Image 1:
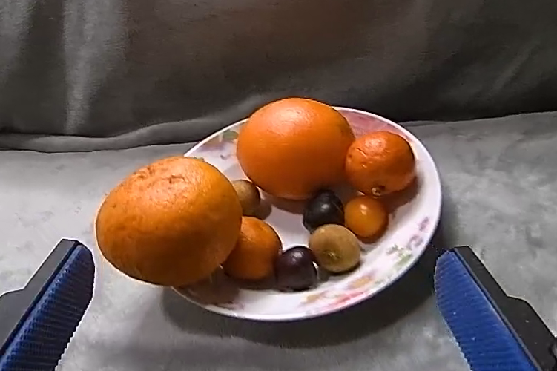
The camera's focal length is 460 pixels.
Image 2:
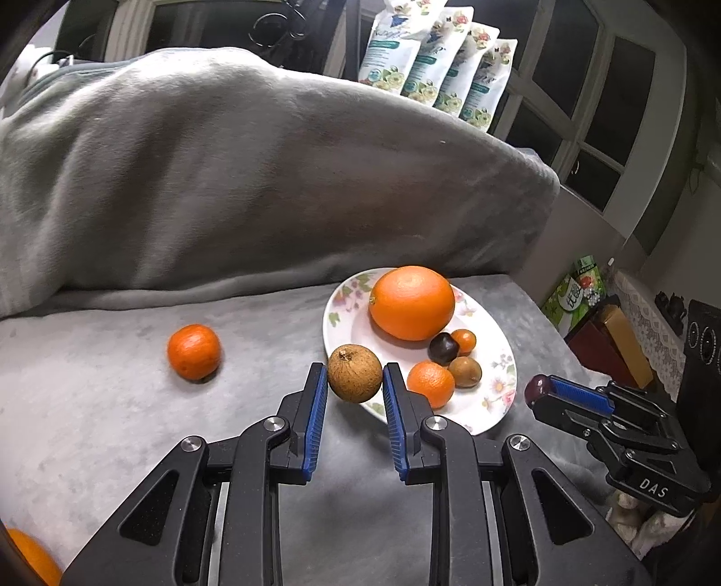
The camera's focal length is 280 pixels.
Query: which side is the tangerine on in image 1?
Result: right
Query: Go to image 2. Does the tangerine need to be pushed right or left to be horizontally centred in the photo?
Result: right
